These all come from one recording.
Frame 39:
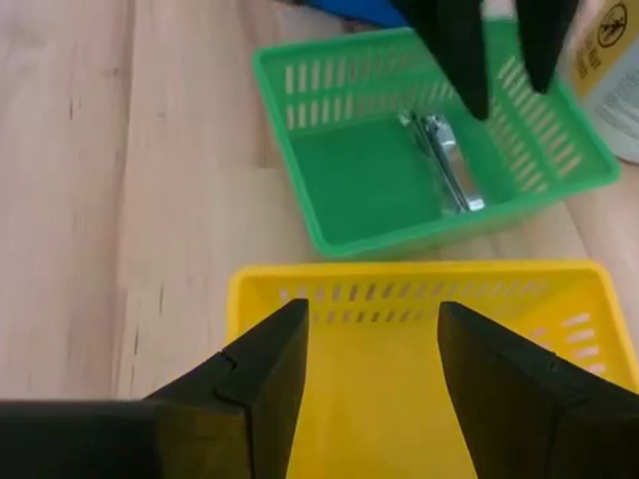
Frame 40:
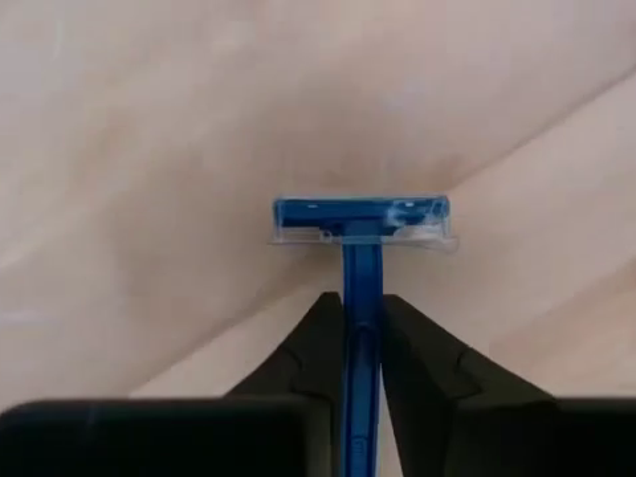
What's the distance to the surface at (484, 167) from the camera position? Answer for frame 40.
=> about 4.5 in
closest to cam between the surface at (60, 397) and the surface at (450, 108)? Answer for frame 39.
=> the surface at (60, 397)
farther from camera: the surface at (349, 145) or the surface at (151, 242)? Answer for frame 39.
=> the surface at (349, 145)
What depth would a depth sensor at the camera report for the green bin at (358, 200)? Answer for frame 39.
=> about 9.4 in
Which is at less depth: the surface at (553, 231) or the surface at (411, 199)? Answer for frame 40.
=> the surface at (411, 199)
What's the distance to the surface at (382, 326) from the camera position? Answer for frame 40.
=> about 3.6 in
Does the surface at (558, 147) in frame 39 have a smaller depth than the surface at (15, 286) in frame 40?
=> no
